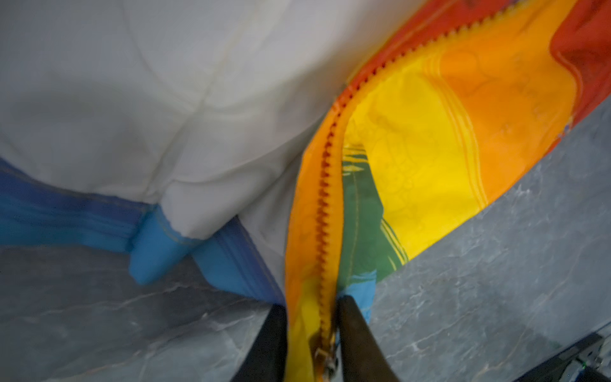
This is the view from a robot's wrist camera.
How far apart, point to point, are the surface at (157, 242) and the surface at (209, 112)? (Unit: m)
My estimate is 0.046 metres.

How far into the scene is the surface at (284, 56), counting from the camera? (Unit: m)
Roughly 0.075 metres from the viewpoint.

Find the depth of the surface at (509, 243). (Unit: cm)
It's 17.9 centimetres away.

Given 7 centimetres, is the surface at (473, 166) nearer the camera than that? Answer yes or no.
no

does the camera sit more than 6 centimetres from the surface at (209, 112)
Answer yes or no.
yes

